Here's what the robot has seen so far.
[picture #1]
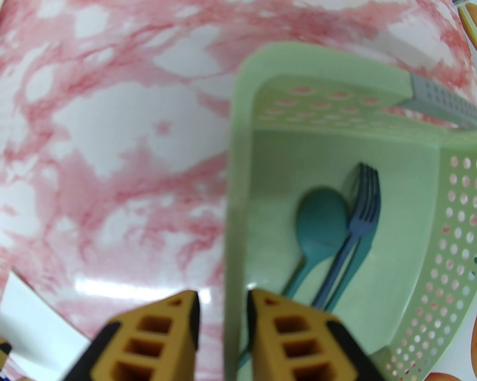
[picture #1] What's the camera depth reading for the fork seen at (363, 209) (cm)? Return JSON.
{"estimate_cm": 13.9}
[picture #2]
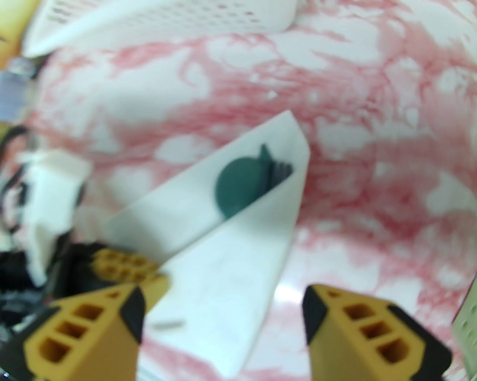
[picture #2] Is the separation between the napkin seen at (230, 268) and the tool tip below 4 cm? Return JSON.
{"estimate": false}
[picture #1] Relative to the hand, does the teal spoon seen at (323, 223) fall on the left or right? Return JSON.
{"estimate": "right"}
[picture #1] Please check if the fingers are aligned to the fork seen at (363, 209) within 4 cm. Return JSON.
{"estimate": false}
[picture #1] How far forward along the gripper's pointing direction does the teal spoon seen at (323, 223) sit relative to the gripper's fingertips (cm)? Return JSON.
{"estimate_cm": 5.2}
